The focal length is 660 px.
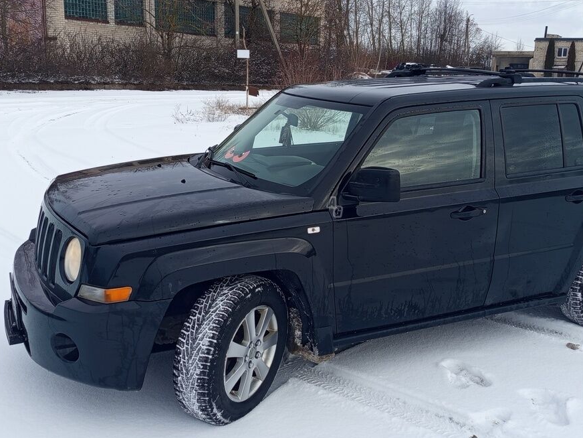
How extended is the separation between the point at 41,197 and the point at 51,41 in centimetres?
2859

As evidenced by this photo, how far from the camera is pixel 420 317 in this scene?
157 inches

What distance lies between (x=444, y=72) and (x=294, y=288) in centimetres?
265

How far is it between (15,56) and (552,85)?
31.6m

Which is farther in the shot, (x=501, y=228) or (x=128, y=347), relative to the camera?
(x=501, y=228)

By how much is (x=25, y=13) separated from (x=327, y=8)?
17304 mm

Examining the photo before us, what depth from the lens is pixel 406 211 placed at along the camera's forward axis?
12.5 ft

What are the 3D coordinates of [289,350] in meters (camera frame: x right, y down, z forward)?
(-0.01, 0.76, 3.82)

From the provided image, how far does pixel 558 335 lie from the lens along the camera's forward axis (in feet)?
15.2

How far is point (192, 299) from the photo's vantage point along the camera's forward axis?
3.47 meters

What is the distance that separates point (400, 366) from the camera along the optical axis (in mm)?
4153

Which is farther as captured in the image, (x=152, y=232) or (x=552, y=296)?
(x=552, y=296)

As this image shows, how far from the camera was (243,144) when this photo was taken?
4551 millimetres

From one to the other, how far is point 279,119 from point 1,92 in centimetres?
2711

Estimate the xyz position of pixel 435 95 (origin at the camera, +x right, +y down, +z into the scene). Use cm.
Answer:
(90, -77, 405)

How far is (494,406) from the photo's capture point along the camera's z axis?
3646mm

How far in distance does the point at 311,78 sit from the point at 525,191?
56.5 ft

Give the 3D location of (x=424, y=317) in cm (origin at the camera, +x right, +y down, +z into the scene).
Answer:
(81, 60, 400)

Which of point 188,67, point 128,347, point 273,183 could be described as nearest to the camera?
point 128,347

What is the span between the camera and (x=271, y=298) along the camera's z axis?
351 cm

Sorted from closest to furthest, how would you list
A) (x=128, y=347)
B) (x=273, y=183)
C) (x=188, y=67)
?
(x=128, y=347) → (x=273, y=183) → (x=188, y=67)

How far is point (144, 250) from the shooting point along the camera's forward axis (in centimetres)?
320
